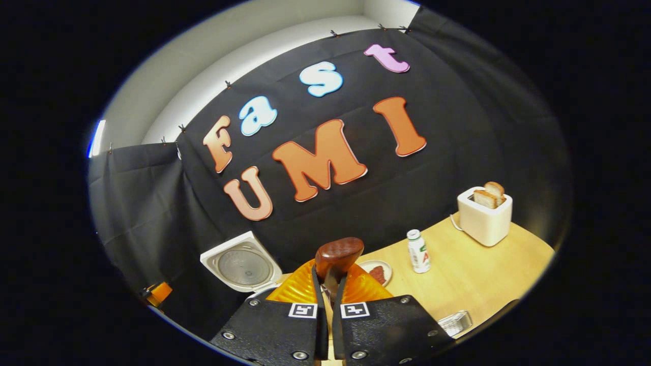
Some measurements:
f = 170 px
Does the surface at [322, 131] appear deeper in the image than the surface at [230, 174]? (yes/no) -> No
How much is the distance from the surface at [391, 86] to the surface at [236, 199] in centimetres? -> 112.1
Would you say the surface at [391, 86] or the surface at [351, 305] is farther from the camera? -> surface at [391, 86]
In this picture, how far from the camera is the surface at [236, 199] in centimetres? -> 88.8
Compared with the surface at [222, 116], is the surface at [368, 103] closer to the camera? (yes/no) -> Yes
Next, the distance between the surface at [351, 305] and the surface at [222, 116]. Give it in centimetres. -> 116.7
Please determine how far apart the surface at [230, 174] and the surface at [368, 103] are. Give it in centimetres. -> 88.3
